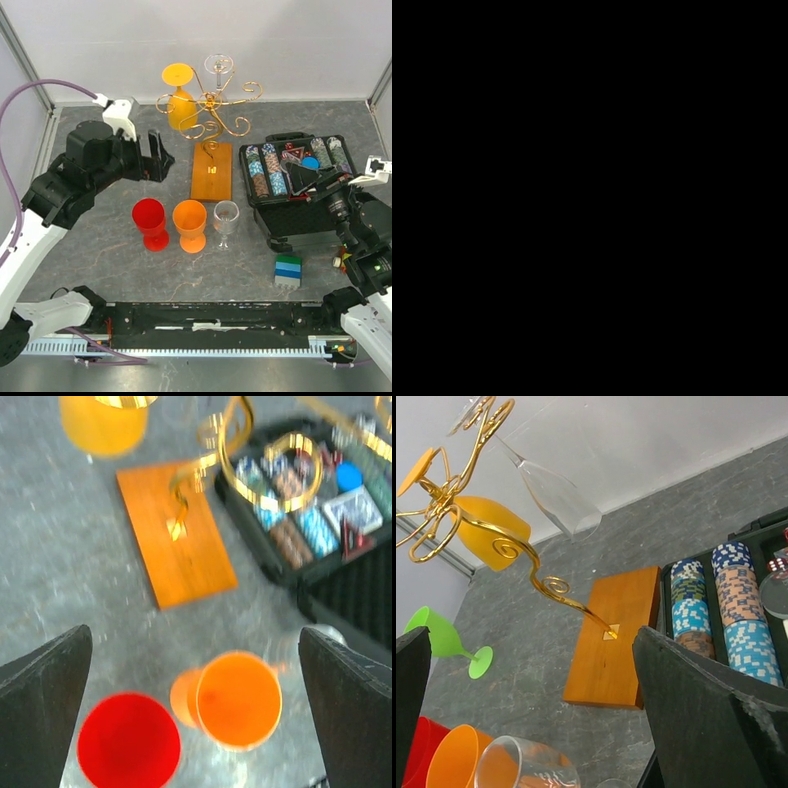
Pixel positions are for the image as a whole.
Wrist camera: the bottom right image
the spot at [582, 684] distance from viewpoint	50.1 cm
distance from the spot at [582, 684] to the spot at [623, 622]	10.5 cm
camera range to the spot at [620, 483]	71.7 cm
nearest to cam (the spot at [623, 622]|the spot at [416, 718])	the spot at [416, 718]
